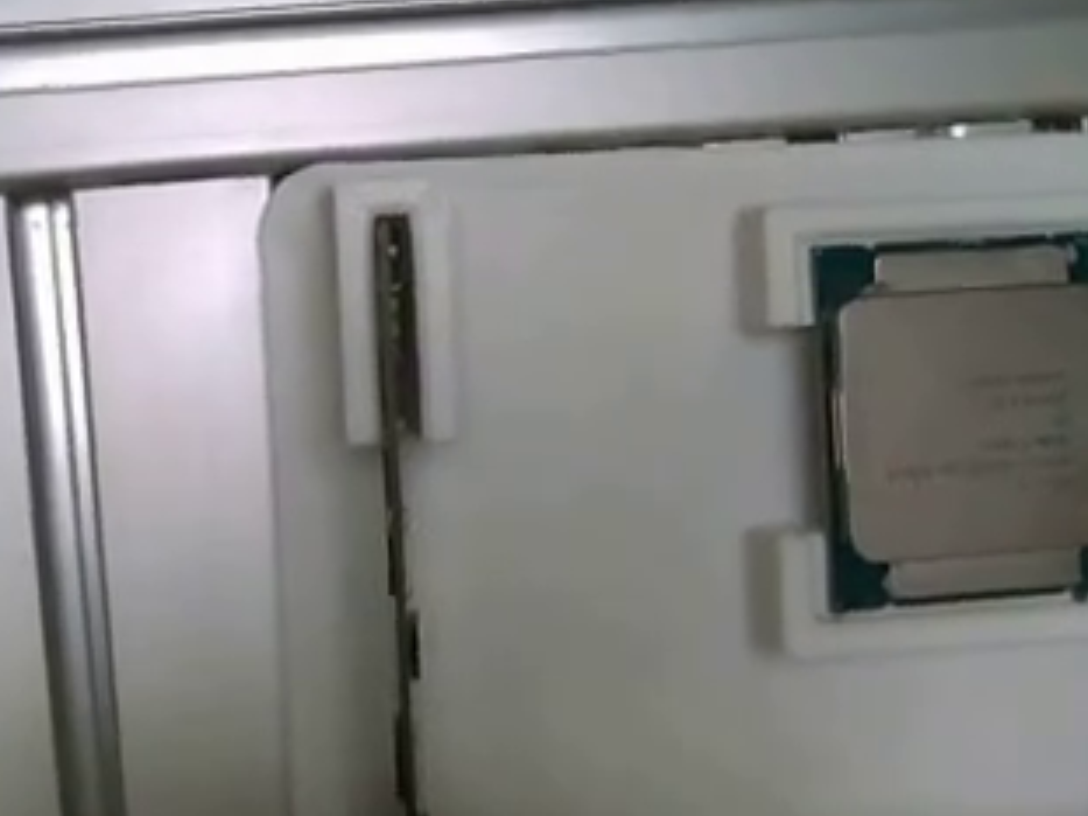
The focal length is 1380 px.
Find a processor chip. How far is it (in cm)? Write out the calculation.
Pixel: (970, 358)
Edge pixels: (966, 243), (984, 596)
Size in pixels = sqrt((984 - 966)^2 + (596 - 243)^2) = 353 px
True size: about 5.1 cm
Distance from the camera = focal length * true size / size in pixels = 1380 * 5.1 / 353 = 19.9 cm
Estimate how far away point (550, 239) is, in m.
0.205
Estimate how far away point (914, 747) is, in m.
0.207
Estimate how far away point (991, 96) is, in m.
0.215
